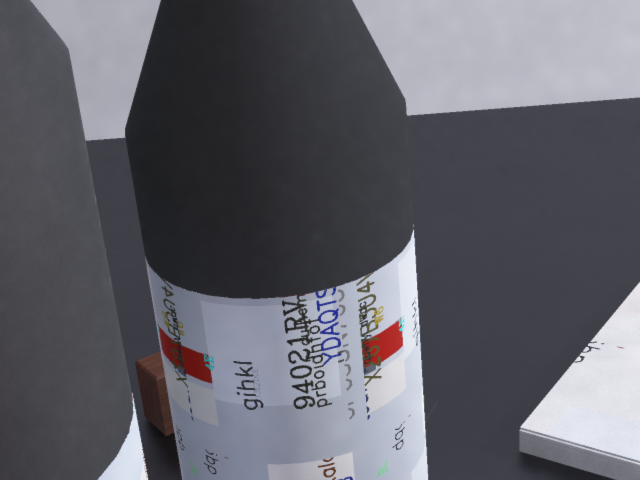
i need the depth for point [567, 420]
A. 26.7 centimeters
B. 14.8 centimeters
C. 8.2 centimeters
D. 48.2 centimeters
Answer: D
How far is point [425, 351] away from point [275, 323]?
A. 26.2 centimeters
B. 13.9 centimeters
Answer: A
Depth to point [622, 126], please.
A. 79.3 centimeters
B. 42.8 centimeters
Answer: A
From the camera's point of view, which is nearer: point [198, 312] or point [557, 450]?
A. point [557, 450]
B. point [198, 312]
Answer: B
Depth-wise, how much farther is point [425, 351] than point [311, 416]?
A. 24.0 centimeters
B. 5.3 centimeters
C. 11.3 centimeters
Answer: A
